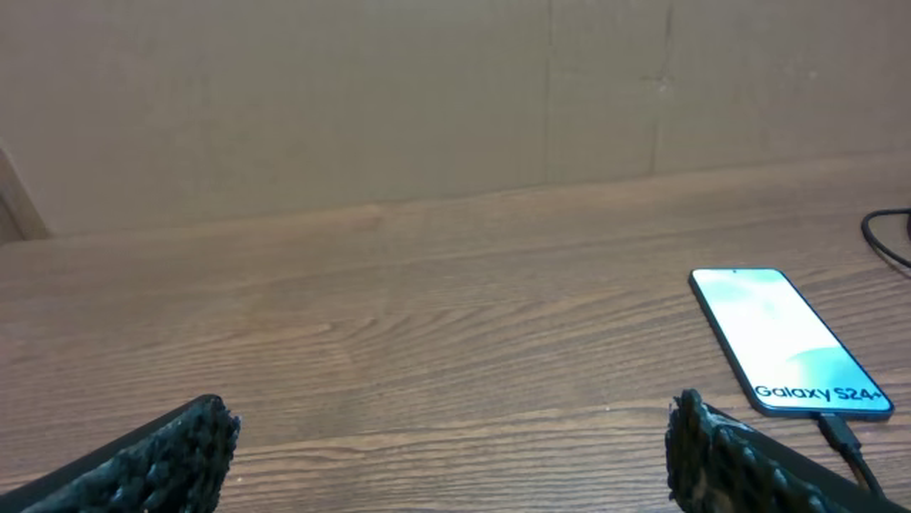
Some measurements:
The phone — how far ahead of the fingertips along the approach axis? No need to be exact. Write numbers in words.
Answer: Seventeen centimetres.
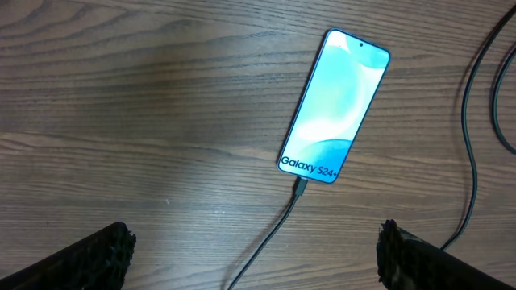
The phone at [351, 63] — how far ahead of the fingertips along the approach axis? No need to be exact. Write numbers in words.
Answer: Twenty-one centimetres.
